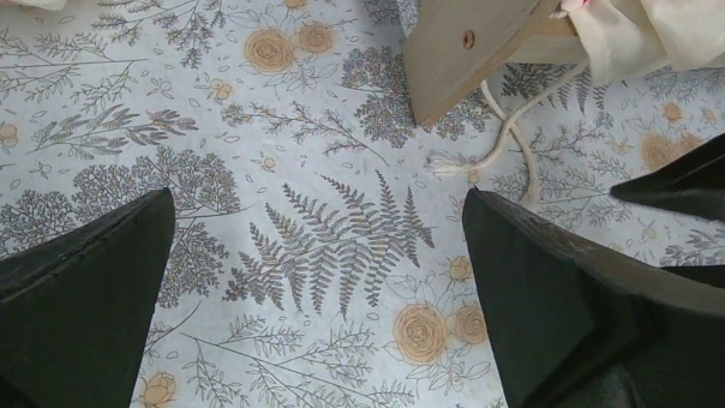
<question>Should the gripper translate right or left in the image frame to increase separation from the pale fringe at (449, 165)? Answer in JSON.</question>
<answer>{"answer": "left"}</answer>
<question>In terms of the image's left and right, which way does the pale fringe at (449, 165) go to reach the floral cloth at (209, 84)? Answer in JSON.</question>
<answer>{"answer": "left"}</answer>
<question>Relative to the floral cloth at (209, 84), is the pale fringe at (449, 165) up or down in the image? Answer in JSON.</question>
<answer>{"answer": "down"}</answer>
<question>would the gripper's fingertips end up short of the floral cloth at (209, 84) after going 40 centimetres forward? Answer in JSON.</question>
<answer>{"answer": false}</answer>
